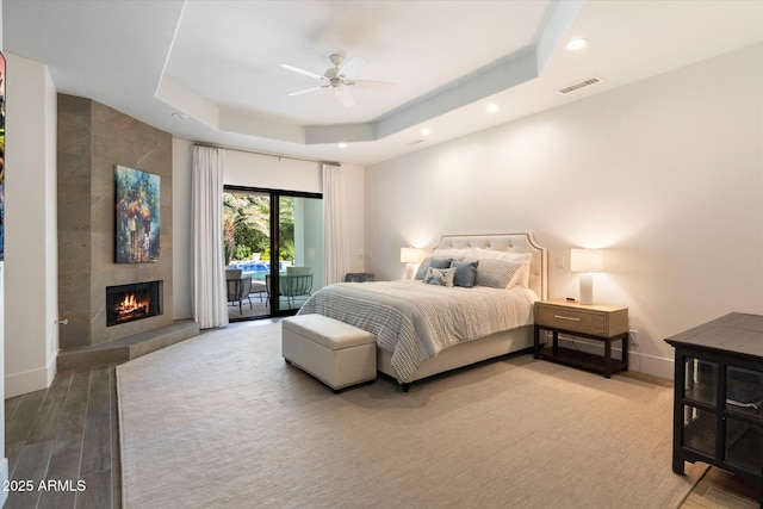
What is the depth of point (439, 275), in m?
4.465
